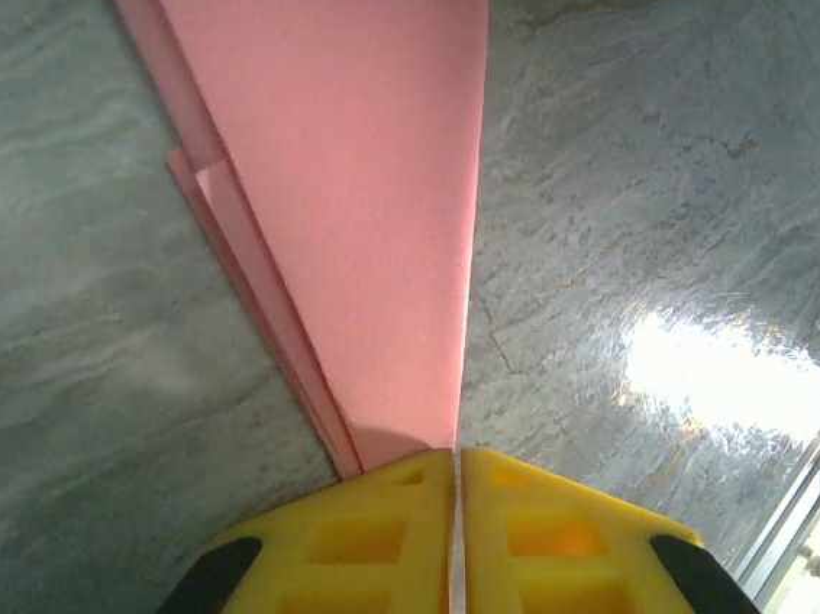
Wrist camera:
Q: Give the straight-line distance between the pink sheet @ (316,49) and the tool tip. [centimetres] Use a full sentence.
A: The distance from the fingertips to the pink sheet @ (316,49) is 6.8 cm.
